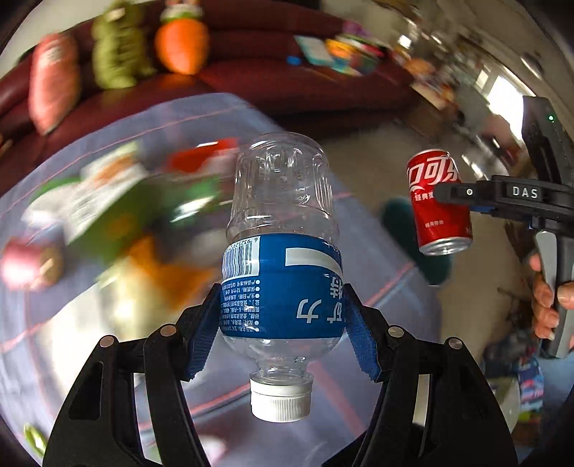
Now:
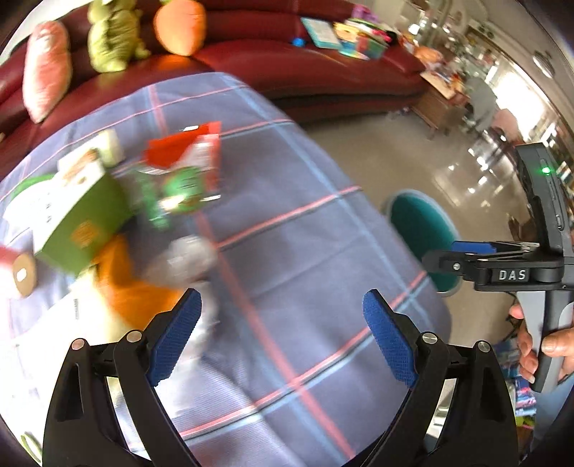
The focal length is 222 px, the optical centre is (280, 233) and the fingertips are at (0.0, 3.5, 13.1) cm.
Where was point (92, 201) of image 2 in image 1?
[130, 198]
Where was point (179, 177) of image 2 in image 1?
[204, 183]
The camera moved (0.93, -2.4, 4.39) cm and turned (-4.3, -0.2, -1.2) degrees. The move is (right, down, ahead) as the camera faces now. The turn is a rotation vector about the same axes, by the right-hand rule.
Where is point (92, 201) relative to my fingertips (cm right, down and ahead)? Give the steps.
Same point in image 1: (130, 198)
Lens distortion: too large to triangulate
Estimated depth ≈ 13.1 cm
Right of the camera ≈ -15.5 cm
Down from the camera ≈ -2.7 cm
Offset = (right, down, depth) - fingertips = (-15.5, -2.7, 13.1) - (0.0, 3.5, 13.1) = (-15.5, -6.2, 0.0) cm
Between the fingers? no
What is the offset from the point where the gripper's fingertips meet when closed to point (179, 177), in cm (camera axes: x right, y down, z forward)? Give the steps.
Same point in image 1: (204, 183)
Lens distortion: too large to triangulate
Estimated depth ≈ 17.6 cm
Right of the camera ≈ -8.8 cm
Down from the camera ≈ -4.9 cm
Offset = (right, down, depth) - fingertips = (-8.8, -4.9, 17.6) - (0.0, 3.5, 13.1) = (-8.8, -8.4, 4.5) cm
Between the fingers? no
